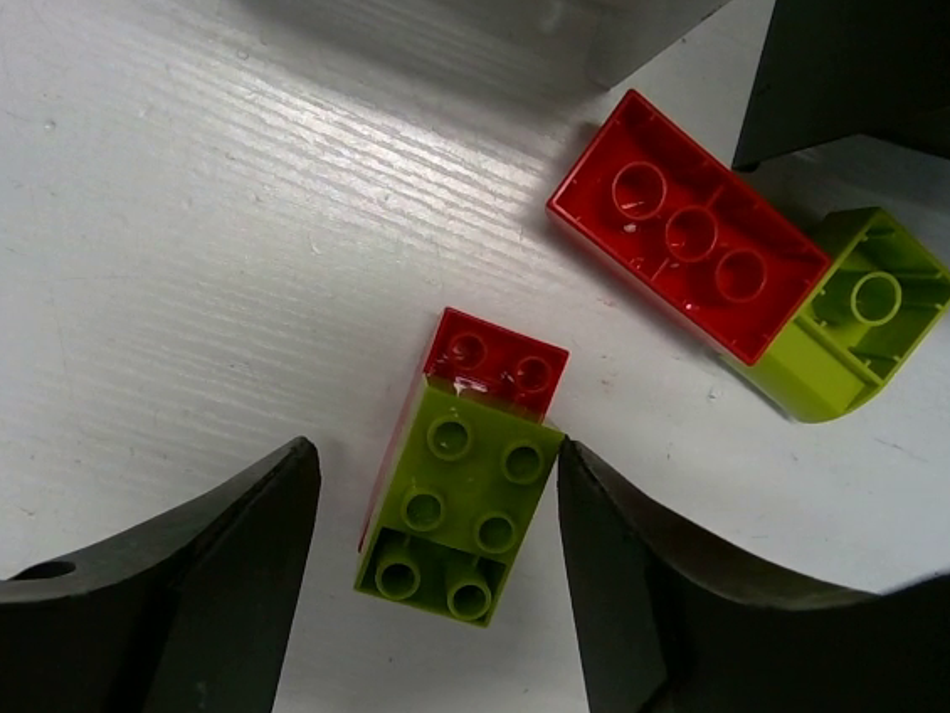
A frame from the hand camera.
the red lego at [663, 212] distance along gripper axis	4.7 centimeters
required lateral move for the red lego at [663, 212]	right
the lime-green brick at [458, 507] z distance from camera	13.9 centimeters
lateral gap to the lime-green brick at [458, 507]	right by 0.5 centimeters
